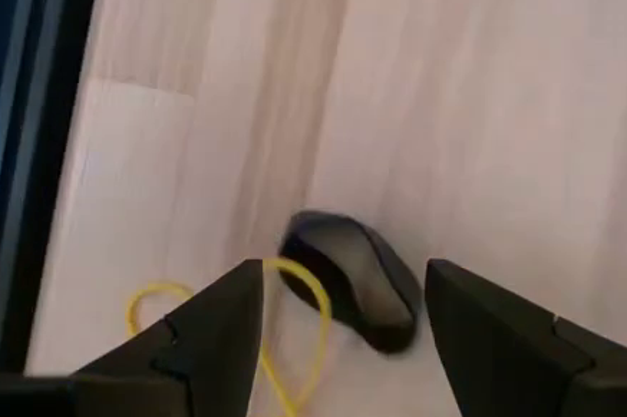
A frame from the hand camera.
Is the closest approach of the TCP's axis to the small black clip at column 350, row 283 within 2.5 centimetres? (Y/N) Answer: Y
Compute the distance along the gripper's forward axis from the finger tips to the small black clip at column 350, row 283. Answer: 2.2 centimetres or so.
